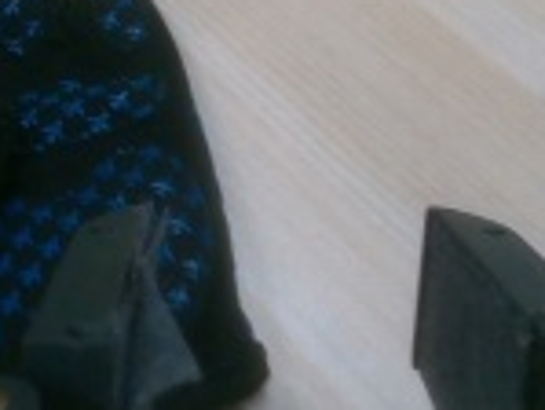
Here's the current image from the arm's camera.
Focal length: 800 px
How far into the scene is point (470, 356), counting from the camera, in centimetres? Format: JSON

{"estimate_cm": 8.7}

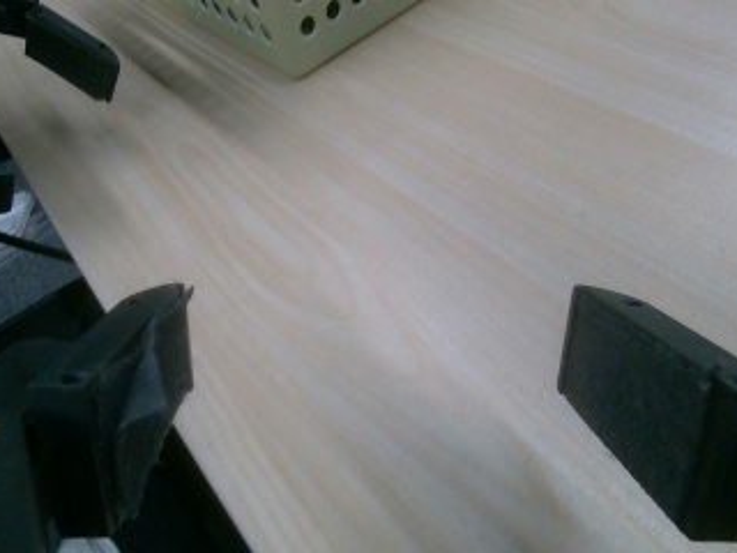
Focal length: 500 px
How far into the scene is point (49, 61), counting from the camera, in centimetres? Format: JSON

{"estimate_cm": 20.8}

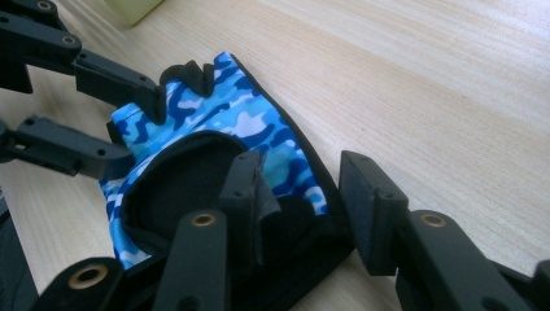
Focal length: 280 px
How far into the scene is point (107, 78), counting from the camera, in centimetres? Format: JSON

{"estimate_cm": 13.5}

